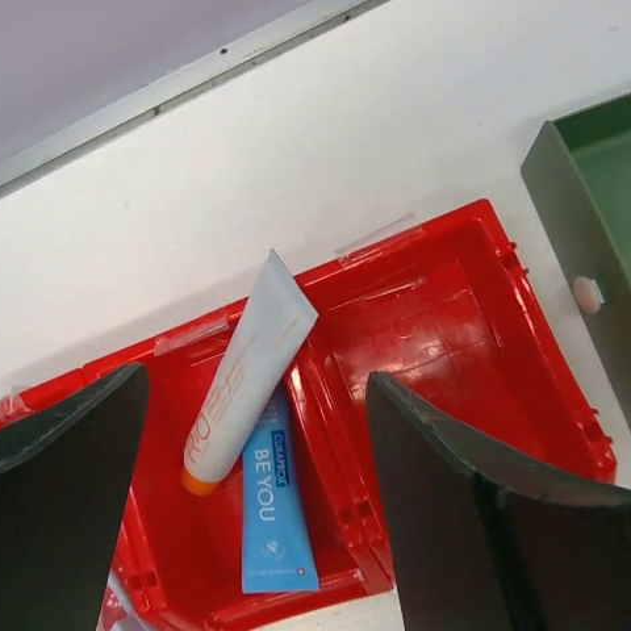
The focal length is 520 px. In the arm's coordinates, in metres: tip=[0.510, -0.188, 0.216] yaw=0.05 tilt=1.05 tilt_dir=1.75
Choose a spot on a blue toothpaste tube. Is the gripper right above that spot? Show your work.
Blue toothpaste tube: pixel (279, 564)
Spot straight below the gripper: (317, 390)
Offset right in the picture ≈ -0.028 m
Offset up in the picture ≈ -0.099 m
Picture right, in the arm's axes = (cos(yaw), sin(yaw)) = (cos(0.05), sin(0.05)) = (0.999, 0.050)
Picture up, in the arm's axes = (-sin(yaw), cos(yaw)) = (-0.050, 0.999)
Move = offset right × picture right + offset up × picture up = -0.028 × (0.999, 0.050) + (-0.099) × (-0.050, 0.999) = (-0.023, -0.100) m
Target = tip + move = (0.510, -0.188) + (-0.023, -0.100) = (0.487, -0.288) m
Distance to move = √((-0.023)² + (-0.100)²) = 0.103 m
Lined up (within 0.02 m)? 0.103 ≥ 0.02, so no
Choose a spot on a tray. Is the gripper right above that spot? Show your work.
Tray: pixel (609, 170)
Spot straight below the gripper: (317, 390)
Offset right in the picture ≈ 0.171 m
Offset up in the picture ≈ 0.135 m
Picture right, in the arm's axes = (cos(yaw), sin(yaw)) = (cos(0.05), sin(0.05)) = (0.999, 0.050)
Picture up, in the arm's axes = (-sin(yaw), cos(yaw)) = (-0.050, 0.999)
Move = offset right × picture right + offset up × picture up = 0.171 × (0.999, 0.050) + 0.135 × (-0.050, 0.999) = (0.164, 0.143) m
Target = tip + move = (0.510, -0.188) + (0.164, 0.143) = (0.674, -0.045) m
Distance to move = √(0.164² + 0.143²) = 0.218 m
Lined up (within 0.02 m)? 0.218 ≥ 0.02, so no
